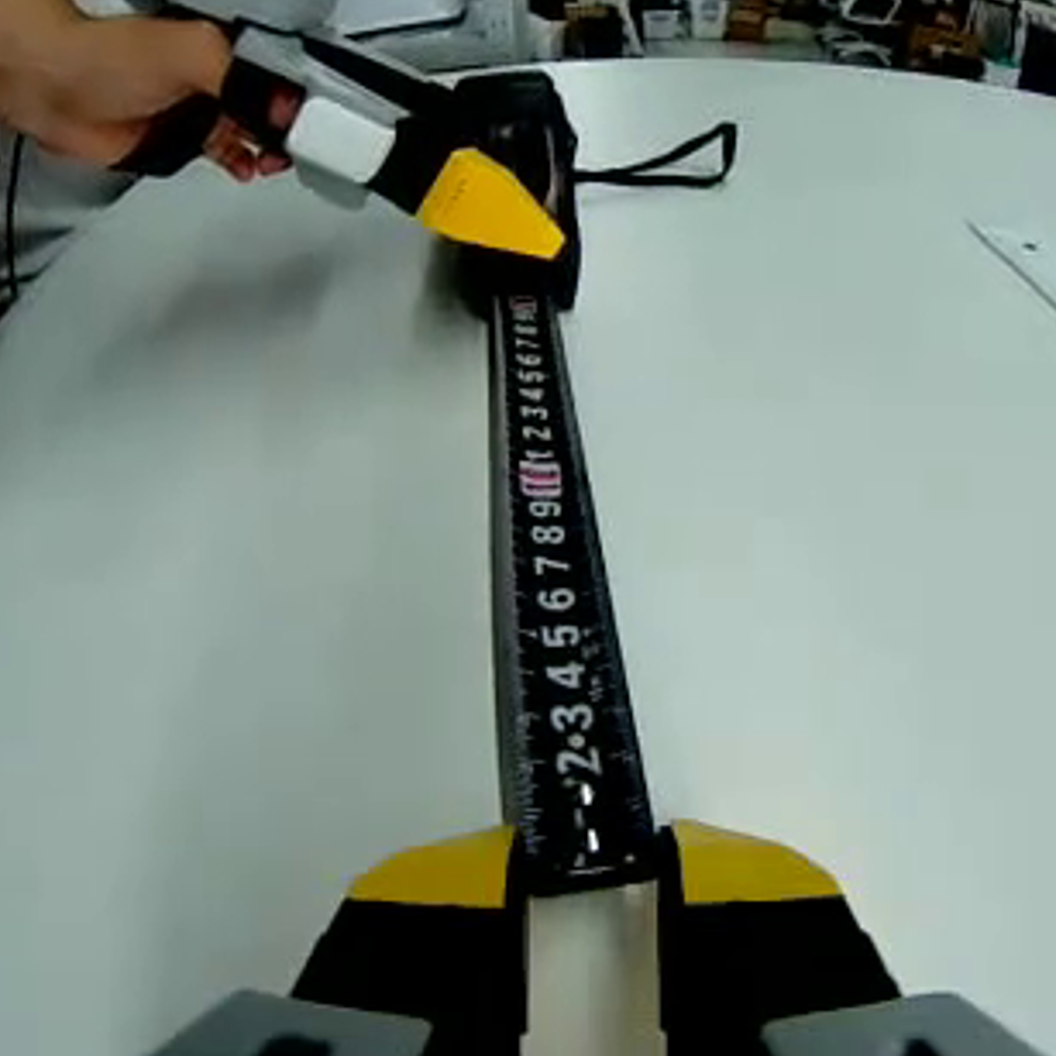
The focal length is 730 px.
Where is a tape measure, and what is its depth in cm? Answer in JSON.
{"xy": [576, 806], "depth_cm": 11.9}
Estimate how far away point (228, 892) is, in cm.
11.9
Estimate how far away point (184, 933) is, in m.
0.111
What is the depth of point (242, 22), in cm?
18.6
